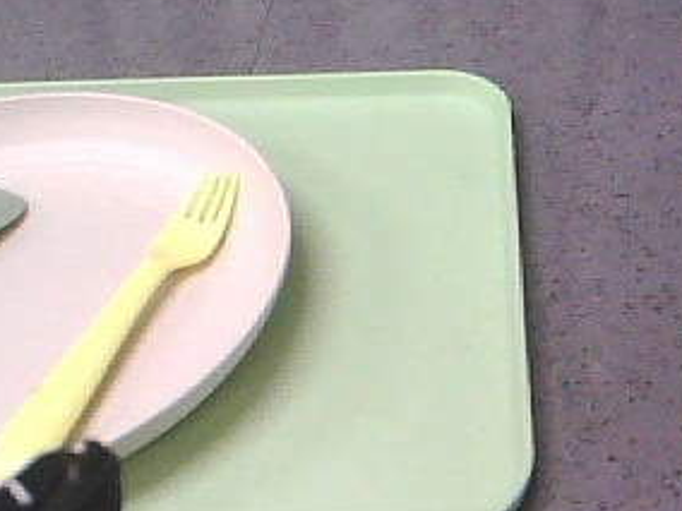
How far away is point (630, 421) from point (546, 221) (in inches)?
4.29

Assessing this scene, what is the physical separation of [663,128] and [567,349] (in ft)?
0.491

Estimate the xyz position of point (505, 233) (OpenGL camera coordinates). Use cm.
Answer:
(6.5, 0.8, -46.2)

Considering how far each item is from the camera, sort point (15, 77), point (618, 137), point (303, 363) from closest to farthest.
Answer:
point (303, 363), point (618, 137), point (15, 77)

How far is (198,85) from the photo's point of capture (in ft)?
1.840

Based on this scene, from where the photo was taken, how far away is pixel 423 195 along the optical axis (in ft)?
1.609

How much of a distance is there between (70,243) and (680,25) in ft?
1.049

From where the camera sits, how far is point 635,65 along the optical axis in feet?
1.840

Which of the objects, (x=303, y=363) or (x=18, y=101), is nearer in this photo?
(x=303, y=363)

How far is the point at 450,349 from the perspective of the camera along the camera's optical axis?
1.377 feet

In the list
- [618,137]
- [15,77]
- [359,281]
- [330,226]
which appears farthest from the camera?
[15,77]

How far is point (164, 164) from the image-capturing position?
50.3 centimetres

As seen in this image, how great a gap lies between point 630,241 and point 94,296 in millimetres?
208

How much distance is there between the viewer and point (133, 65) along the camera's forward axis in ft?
1.977

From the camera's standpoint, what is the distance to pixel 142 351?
432mm

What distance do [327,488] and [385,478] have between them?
0.060ft

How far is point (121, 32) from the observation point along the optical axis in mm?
632

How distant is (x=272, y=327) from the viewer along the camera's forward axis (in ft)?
1.433

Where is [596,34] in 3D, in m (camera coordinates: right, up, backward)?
(0.129, 0.112, -0.588)

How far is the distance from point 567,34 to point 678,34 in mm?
55

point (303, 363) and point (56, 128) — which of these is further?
point (56, 128)

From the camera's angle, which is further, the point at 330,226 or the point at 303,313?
the point at 330,226

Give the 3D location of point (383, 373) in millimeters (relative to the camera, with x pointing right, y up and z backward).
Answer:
(15, -41, -413)
